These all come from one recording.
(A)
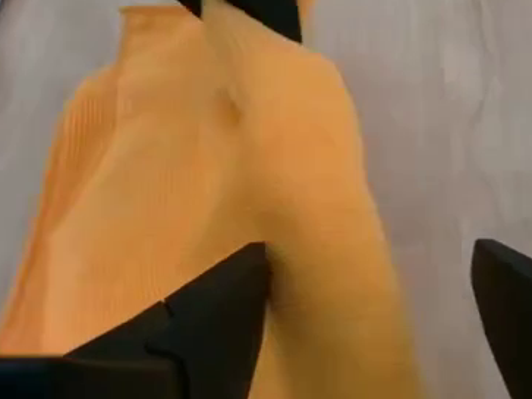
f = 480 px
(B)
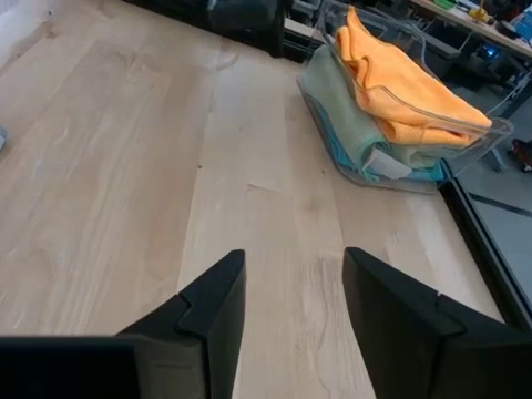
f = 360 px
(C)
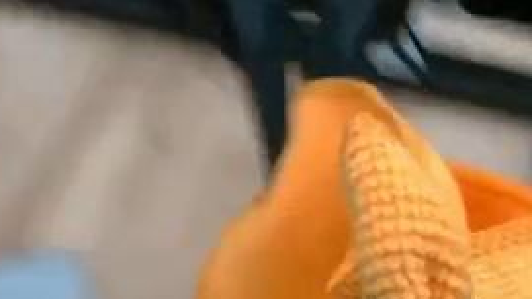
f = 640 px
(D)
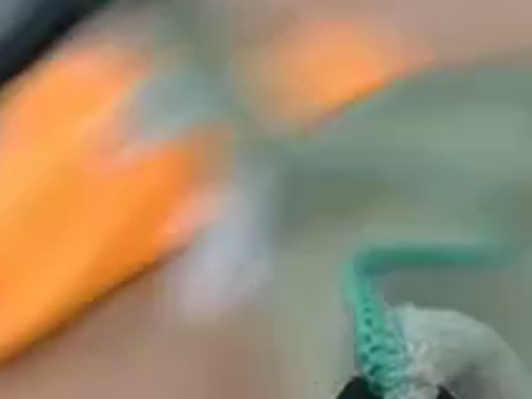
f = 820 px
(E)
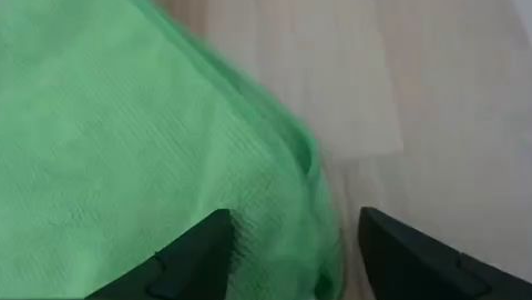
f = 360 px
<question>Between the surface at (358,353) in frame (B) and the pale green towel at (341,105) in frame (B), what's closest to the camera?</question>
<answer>The surface at (358,353) in frame (B).</answer>
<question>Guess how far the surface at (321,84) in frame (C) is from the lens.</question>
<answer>Approximately 6.0 inches.</answer>
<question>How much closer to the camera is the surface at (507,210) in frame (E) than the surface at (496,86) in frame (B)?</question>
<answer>115.6 inches.</answer>
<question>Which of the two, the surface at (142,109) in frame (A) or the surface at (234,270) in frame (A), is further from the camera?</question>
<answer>The surface at (142,109) in frame (A).</answer>
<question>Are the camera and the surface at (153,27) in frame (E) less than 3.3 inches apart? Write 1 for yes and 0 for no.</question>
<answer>0</answer>
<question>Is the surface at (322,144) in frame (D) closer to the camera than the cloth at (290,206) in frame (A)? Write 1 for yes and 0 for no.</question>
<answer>0</answer>
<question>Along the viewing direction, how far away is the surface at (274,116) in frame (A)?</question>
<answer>Approximately 4.6 inches.</answer>
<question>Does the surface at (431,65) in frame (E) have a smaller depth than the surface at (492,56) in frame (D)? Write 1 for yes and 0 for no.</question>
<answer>1</answer>
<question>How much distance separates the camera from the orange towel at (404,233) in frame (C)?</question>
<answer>Approximately 3.3 inches.</answer>
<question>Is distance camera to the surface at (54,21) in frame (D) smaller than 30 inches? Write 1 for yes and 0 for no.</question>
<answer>1</answer>
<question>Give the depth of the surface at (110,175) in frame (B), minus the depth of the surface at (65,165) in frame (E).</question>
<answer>5.8 inches.</answer>
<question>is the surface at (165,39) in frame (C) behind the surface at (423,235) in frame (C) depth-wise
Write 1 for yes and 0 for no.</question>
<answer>1</answer>
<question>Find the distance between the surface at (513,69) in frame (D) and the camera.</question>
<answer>Approximately 16.8 inches.</answer>
